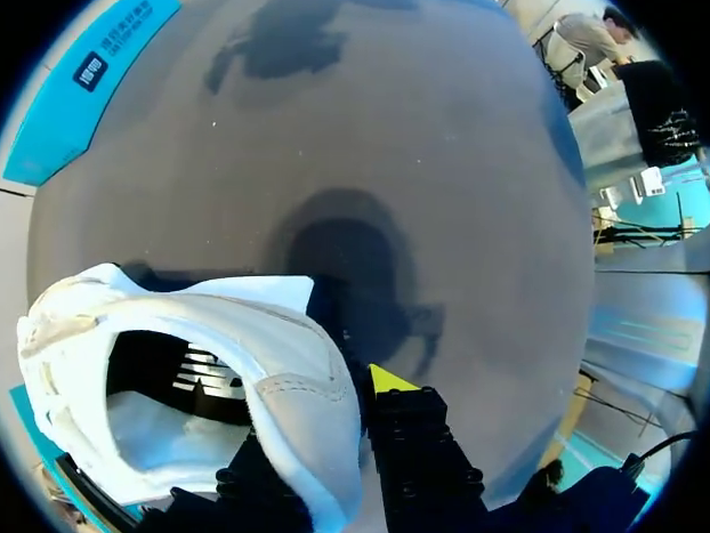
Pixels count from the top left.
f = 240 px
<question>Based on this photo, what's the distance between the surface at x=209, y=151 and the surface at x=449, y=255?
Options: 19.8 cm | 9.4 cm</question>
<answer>19.8 cm</answer>
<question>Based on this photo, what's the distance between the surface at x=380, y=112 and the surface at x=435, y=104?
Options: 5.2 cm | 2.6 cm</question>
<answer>5.2 cm</answer>
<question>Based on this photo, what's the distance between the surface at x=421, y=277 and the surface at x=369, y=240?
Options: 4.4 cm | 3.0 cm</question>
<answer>4.4 cm</answer>
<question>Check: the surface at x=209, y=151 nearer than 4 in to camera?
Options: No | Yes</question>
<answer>No</answer>
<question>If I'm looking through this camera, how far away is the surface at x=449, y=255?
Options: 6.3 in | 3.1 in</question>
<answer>6.3 in</answer>
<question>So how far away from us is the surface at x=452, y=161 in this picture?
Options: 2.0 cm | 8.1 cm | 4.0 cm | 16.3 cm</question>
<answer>16.3 cm</answer>
